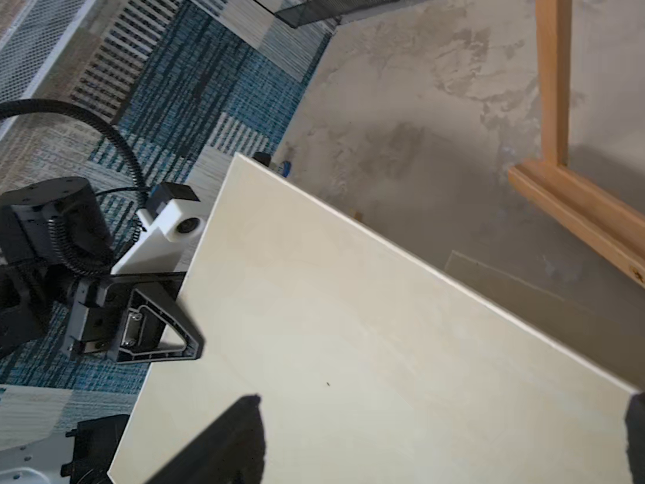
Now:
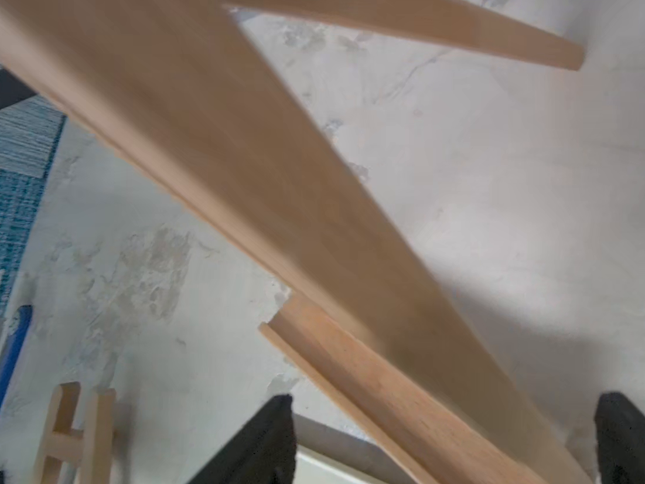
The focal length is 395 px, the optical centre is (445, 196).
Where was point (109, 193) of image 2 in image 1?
[360, 95]
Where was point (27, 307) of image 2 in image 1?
[287, 163]
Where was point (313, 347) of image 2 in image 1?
[545, 184]
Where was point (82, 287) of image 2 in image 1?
[332, 154]
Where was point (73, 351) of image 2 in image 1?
[322, 193]
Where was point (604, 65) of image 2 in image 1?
out of view
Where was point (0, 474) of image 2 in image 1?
hidden
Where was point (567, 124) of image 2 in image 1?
out of view
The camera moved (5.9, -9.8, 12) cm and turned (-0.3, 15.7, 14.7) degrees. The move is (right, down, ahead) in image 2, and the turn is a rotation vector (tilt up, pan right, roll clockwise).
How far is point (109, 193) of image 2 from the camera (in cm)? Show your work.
Same point in image 1: (360, 95)
Lens distortion: small, but non-square pixels can throw off triangulation
Estimated depth ≈ 49.8 cm
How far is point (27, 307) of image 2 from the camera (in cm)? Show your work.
Same point in image 1: (287, 163)
Lens distortion: small, but non-square pixels can throw off triangulation
Estimated depth ≈ 52.2 cm
